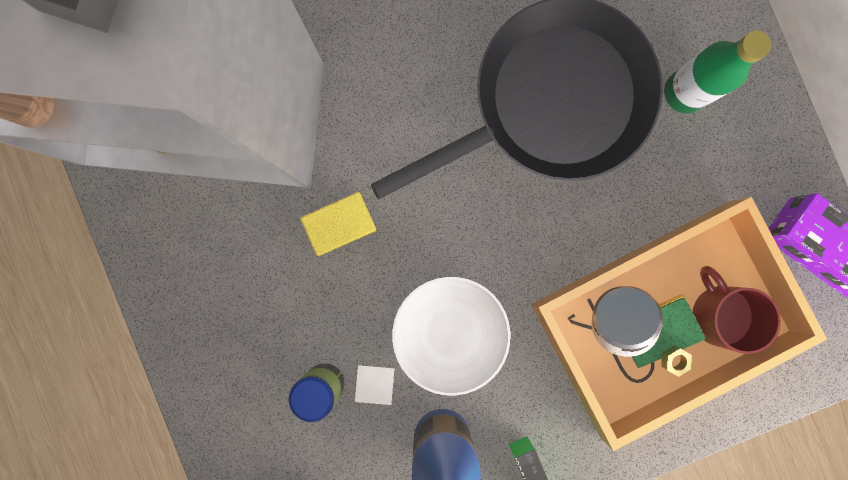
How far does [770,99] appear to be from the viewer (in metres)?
1.08

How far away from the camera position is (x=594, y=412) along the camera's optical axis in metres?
0.99

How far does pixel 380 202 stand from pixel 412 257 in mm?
85

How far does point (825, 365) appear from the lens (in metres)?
1.07

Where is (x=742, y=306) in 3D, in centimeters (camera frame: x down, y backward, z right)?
(8.8, -106.6, 42.3)

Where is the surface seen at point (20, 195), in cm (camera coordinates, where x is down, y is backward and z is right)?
(-10.7, -193.6, -97.5)

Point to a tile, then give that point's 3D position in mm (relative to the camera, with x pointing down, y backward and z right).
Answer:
(374, 385), at (194, -1067, -66)

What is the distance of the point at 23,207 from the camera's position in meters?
1.94

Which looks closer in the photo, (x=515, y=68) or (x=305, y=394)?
(x=305, y=394)

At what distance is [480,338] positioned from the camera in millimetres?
1066

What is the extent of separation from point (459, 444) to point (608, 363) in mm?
286

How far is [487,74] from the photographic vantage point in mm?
1053

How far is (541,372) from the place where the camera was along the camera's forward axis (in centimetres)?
107.0

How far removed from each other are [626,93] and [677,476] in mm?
1181

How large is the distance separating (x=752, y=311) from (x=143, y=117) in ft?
2.60

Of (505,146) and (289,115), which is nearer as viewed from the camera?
(289,115)

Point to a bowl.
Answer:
(451, 336)

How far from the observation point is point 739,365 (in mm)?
1032

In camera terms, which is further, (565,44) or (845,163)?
(845,163)
